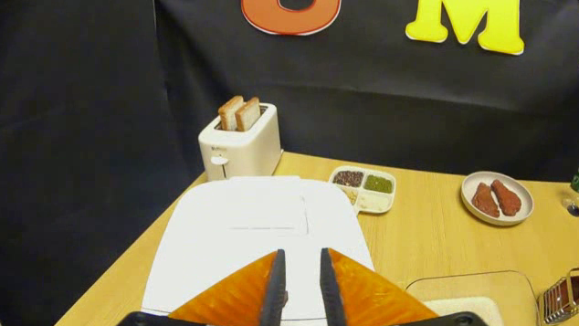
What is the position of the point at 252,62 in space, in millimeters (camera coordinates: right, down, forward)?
(-106, -309, 752)

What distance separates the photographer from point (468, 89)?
2.155ft

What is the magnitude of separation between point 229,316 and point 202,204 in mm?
287

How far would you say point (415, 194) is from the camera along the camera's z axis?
0.629 meters

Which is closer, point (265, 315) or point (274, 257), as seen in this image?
point (265, 315)

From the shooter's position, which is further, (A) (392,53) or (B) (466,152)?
(B) (466,152)

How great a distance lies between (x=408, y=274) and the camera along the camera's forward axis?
1.417 ft

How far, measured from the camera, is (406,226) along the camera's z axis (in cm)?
54.2

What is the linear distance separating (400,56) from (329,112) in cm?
26.1

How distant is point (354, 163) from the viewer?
74.8 centimetres

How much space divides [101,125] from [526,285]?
106.1cm

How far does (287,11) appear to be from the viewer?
65.9 cm

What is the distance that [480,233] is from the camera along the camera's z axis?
492 millimetres

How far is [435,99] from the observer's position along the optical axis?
0.692 m

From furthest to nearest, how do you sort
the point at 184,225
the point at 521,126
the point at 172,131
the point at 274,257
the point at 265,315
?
the point at 172,131, the point at 521,126, the point at 184,225, the point at 274,257, the point at 265,315

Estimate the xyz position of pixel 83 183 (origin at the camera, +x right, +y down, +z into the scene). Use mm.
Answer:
(-595, 89, 693)

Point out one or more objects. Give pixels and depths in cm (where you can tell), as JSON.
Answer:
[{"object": "toaster", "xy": [240, 145], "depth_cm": 54.6}, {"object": "divided dish", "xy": [363, 188], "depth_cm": 64.7}, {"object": "rice tray", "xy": [474, 305]}, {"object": "white rice cooker", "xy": [255, 232]}, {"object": "plate", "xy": [497, 198], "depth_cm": 56.3}]

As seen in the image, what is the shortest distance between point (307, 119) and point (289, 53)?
0.701 feet
